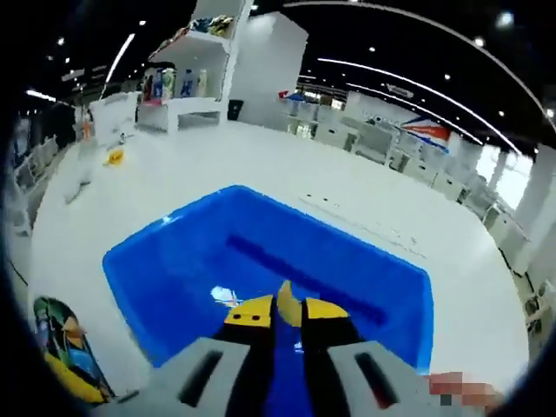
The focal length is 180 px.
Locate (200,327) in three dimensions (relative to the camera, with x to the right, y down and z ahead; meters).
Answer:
(-0.077, 0.105, 0.123)

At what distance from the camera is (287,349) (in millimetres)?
123

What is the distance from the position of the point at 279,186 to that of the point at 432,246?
13.83 inches

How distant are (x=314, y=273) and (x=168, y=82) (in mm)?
1043

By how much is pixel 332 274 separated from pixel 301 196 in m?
0.21

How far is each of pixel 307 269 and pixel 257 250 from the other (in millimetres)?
62

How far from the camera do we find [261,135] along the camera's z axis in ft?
2.58

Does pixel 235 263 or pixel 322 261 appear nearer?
pixel 322 261

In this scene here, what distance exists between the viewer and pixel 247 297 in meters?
0.16

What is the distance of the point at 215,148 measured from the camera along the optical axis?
534 millimetres

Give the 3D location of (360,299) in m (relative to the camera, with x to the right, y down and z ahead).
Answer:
(0.076, 0.093, 0.163)

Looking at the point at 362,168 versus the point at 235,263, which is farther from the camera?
the point at 362,168

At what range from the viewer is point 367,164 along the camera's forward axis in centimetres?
69.4

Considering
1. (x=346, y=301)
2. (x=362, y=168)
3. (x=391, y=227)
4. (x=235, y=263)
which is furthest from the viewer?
(x=362, y=168)

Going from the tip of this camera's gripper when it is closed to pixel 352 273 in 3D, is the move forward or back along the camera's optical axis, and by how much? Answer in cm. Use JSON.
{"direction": "forward", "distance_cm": 3.2}

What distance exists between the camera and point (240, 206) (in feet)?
0.66

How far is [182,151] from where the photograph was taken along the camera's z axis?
19.05 inches

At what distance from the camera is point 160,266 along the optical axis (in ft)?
0.43

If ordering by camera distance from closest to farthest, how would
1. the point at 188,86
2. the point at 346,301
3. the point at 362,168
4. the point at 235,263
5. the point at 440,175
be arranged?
the point at 346,301, the point at 235,263, the point at 362,168, the point at 188,86, the point at 440,175

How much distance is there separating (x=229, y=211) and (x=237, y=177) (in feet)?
0.66

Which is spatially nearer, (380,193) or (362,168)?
(380,193)

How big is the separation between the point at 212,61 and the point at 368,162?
104.0 centimetres

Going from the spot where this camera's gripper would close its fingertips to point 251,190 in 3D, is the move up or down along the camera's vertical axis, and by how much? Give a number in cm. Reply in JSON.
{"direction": "up", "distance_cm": 7.6}

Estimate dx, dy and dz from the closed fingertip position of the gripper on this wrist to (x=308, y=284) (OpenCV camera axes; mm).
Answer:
(12, 25, 56)

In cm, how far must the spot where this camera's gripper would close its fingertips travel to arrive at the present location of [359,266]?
6.1

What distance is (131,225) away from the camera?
0.20 m

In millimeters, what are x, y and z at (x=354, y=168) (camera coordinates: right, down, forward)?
(236, -141, 599)
